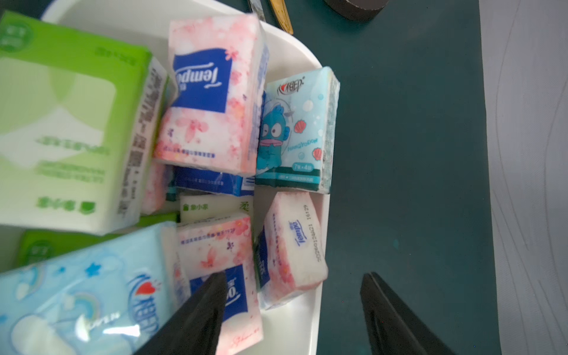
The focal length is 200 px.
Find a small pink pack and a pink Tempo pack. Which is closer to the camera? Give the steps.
Small pink pack: at (291, 246), depth ≈ 11.9 cm
Pink Tempo pack: at (211, 101), depth ≈ 9.9 cm
Compare the depths: 9.9 < 11.9
Closer: pink Tempo pack
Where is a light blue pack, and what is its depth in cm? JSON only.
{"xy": [77, 292], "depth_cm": 7.7}
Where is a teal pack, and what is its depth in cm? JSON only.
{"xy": [295, 129], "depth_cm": 13.2}
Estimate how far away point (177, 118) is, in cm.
10.1
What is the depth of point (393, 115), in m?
0.28
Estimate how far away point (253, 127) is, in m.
0.11
